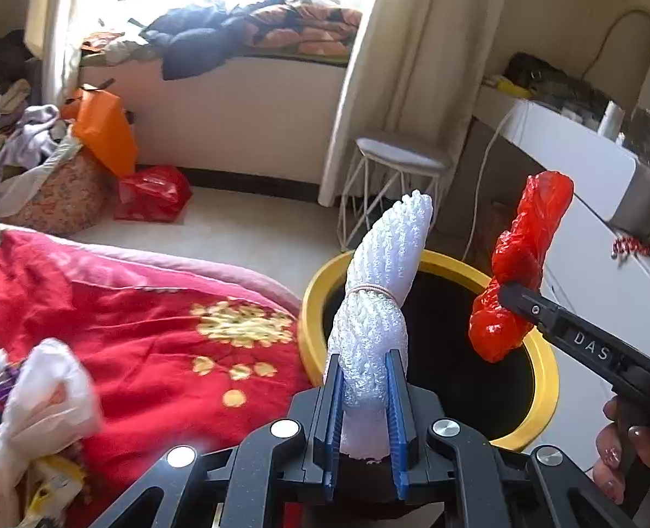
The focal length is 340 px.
Which one's nearer, the red floral blanket located at (x=142, y=332) or the crumpled red plastic bag located at (x=521, y=266)? Answer in a sentence.

It looks like the crumpled red plastic bag is nearer.

Is the spot at (x=163, y=312) located more distant from the camera compared to the spot at (x=138, y=109)? (Y/N)

N

Can you tell me which is farther away, the spot at (x=591, y=220) or the spot at (x=448, y=201)? Answer in a sentence.

That would be the spot at (x=448, y=201).

What is the Euclidean distance between the red floral blanket located at (x=142, y=332) and the spot at (x=333, y=140)? Measure in mm. Roughly is fine. Tell me briefly.

Roughly 1027 millimeters.

